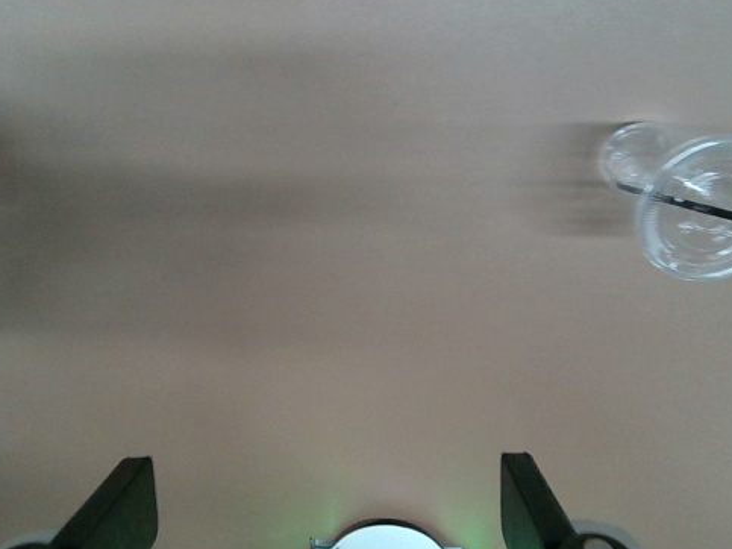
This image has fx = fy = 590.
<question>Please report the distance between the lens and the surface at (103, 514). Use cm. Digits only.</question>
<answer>12.3</answer>
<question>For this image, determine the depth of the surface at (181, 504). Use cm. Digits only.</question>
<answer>71.4</answer>
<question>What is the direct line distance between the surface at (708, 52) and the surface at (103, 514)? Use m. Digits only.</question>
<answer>0.525</answer>
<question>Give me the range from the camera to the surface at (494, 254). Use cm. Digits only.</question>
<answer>54.8</answer>
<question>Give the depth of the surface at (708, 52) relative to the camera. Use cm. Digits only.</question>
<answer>46.1</answer>
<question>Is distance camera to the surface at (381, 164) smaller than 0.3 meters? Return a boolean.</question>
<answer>False</answer>
